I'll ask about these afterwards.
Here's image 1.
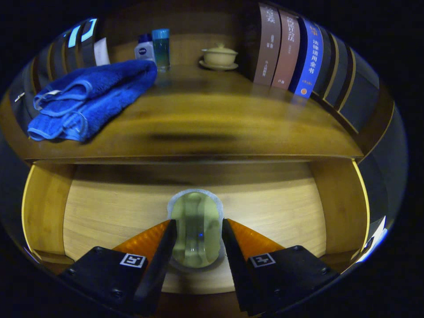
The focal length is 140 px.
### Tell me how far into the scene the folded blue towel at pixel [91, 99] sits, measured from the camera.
around 9.8 cm

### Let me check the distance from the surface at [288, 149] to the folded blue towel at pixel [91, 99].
around 20.3 cm

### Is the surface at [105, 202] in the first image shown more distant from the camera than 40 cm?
no

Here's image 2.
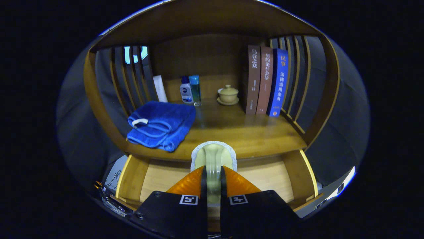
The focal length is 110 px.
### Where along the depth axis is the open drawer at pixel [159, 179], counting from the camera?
around 28.1 cm

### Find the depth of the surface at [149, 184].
around 25.8 cm

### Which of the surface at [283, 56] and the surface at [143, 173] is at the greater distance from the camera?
the surface at [143, 173]

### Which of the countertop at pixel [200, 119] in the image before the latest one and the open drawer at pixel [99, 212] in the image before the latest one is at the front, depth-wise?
the countertop

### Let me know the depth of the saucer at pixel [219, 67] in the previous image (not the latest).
around 24.3 cm

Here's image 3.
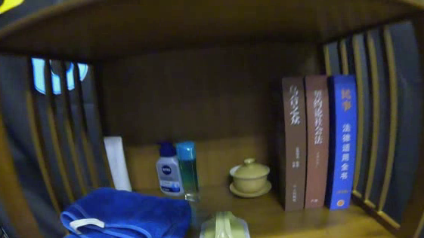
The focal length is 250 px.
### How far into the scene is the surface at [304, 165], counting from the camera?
around 39.4 cm

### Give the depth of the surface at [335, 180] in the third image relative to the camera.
around 37.6 cm

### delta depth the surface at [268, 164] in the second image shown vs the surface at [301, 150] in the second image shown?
around 8.8 cm

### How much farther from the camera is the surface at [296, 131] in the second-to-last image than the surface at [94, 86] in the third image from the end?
17.7 cm

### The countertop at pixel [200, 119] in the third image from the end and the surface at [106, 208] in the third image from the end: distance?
around 20.7 cm

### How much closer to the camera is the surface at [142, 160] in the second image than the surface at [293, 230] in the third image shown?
5.2 cm

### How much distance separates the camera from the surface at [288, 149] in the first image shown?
around 11.4 cm

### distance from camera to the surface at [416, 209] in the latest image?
around 22.1 cm

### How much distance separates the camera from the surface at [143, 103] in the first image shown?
around 14.8 cm

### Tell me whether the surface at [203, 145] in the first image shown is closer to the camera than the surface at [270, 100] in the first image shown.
yes

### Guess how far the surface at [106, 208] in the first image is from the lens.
around 17.0 cm

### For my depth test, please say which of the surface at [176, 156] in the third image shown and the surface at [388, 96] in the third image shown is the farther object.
the surface at [176, 156] in the third image shown

